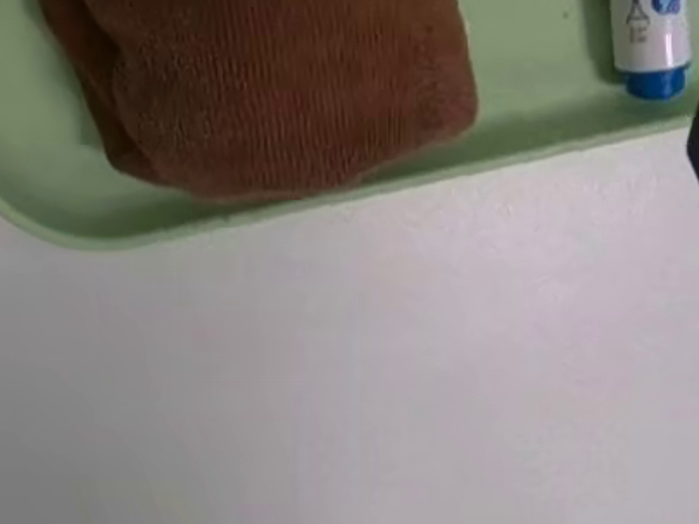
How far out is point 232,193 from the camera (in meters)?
0.215

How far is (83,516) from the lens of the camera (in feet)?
0.896

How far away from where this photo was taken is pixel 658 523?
0.328 meters

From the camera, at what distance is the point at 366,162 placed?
0.217 meters

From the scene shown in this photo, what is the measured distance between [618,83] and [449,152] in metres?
0.046

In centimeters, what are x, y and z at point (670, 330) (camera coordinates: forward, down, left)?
(30.7, 1.7, -8.2)

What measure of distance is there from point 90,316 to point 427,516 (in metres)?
0.106

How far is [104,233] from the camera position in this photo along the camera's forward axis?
245mm

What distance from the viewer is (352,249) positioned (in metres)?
0.272

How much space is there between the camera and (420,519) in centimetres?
30.3

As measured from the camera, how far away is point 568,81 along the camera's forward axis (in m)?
0.272

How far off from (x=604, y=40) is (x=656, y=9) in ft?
0.060

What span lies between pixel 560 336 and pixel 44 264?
133 millimetres

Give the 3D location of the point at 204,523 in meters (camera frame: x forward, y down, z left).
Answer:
(0.284, 0.065, 0.037)

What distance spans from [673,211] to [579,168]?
3.0 centimetres

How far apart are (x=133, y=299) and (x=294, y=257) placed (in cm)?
3.9

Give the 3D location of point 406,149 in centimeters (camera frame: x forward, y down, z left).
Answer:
(22.2, -2.3, -1.1)

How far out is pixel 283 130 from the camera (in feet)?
0.663
